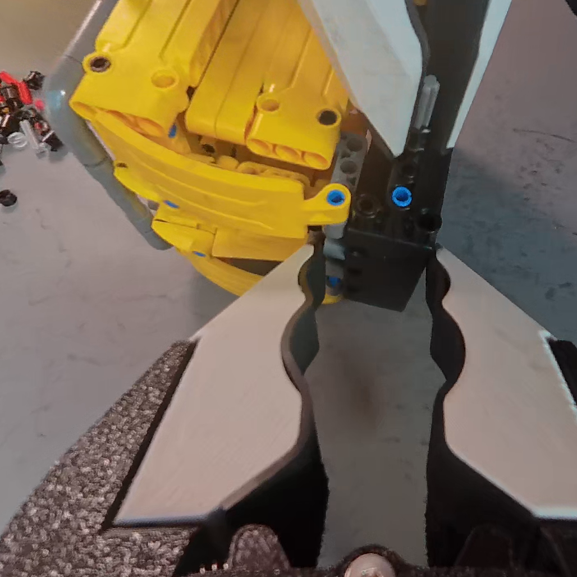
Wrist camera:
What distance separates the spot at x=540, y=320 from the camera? 16.3 cm
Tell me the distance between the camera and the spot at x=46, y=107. 12.8 cm
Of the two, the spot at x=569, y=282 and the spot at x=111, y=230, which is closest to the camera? the spot at x=569, y=282
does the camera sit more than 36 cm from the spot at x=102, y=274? no
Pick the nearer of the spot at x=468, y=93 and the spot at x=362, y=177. the spot at x=468, y=93
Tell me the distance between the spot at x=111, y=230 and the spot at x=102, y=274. 2.3 cm
